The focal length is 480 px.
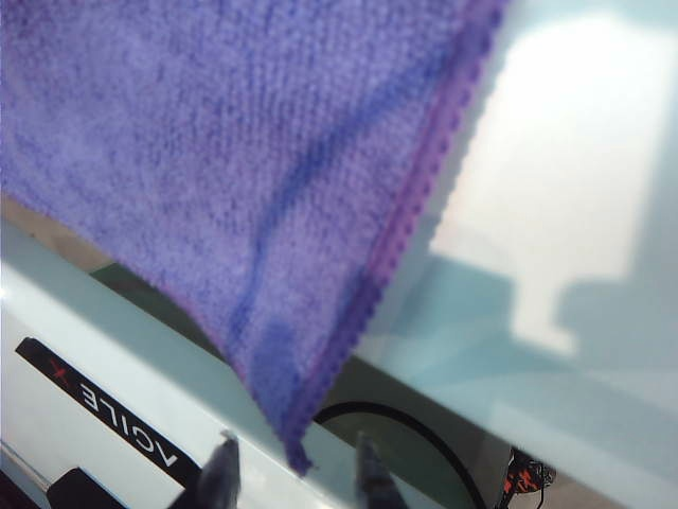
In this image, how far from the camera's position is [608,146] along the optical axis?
6.0cm

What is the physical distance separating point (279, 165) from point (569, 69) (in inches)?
1.91

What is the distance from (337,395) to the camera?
0.857ft

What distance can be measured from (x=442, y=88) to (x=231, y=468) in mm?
74

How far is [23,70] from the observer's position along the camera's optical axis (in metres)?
0.12

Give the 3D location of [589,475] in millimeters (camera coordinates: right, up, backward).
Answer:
(43, -39, -85)

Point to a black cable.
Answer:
(406, 416)

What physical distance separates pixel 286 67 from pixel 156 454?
0.618ft

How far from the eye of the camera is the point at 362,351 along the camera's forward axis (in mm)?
102

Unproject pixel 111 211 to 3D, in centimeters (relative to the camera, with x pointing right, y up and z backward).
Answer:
(-5.9, 1.0, -12.2)

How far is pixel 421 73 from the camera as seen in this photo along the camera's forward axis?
0.07m

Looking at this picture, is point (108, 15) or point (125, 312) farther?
point (125, 312)

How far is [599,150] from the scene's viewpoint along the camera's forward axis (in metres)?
0.06

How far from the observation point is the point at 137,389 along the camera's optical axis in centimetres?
19.6

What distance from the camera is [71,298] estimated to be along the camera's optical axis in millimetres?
216

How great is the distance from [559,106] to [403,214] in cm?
2.6

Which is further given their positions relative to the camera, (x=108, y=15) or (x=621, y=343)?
(x=108, y=15)

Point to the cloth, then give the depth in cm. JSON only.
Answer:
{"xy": [211, 159], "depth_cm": 9.5}

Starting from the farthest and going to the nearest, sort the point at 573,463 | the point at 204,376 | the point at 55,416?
the point at 55,416, the point at 204,376, the point at 573,463
